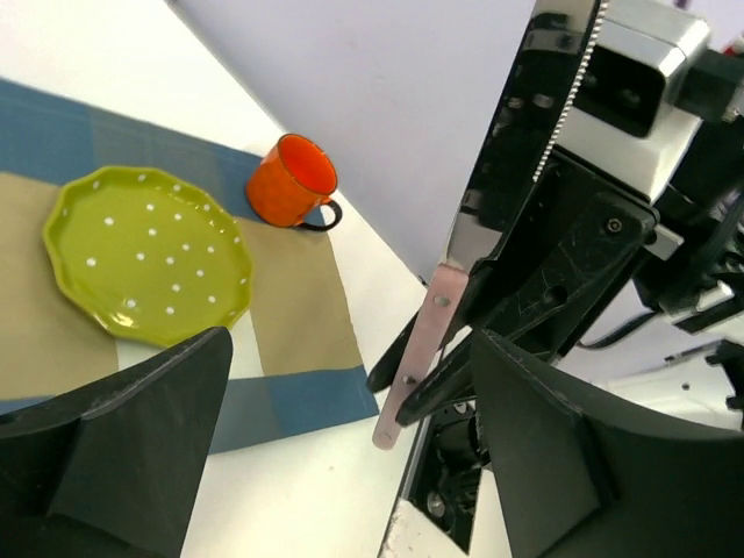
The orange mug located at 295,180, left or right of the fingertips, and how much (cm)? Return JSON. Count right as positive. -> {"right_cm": -7.8}
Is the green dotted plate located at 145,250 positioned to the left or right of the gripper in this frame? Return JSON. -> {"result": "left"}
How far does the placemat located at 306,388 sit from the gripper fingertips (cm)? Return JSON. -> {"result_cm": 36.7}
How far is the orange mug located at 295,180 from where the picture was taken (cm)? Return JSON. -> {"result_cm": 51.9}
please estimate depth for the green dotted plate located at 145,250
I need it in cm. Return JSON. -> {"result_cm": 43.5}
